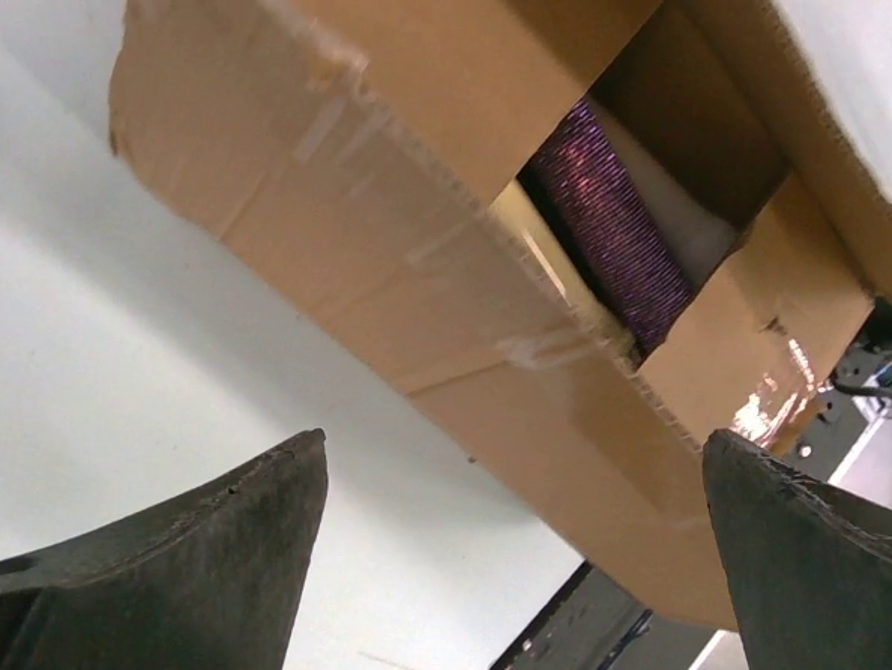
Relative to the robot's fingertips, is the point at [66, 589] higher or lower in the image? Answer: lower
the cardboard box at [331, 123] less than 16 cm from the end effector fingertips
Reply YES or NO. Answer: YES
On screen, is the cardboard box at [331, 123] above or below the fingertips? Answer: above
